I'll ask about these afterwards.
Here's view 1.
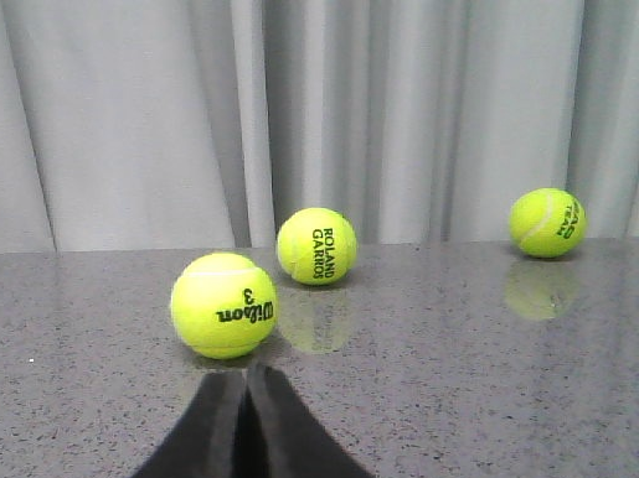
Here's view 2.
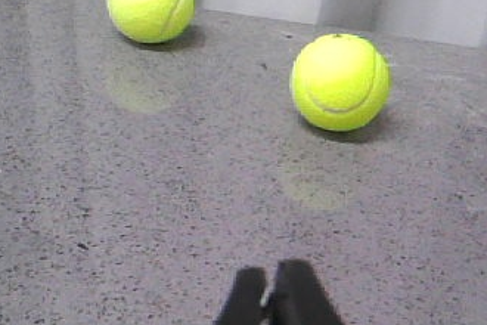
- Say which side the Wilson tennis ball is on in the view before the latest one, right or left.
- left
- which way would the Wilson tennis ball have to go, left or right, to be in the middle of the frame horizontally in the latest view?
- left
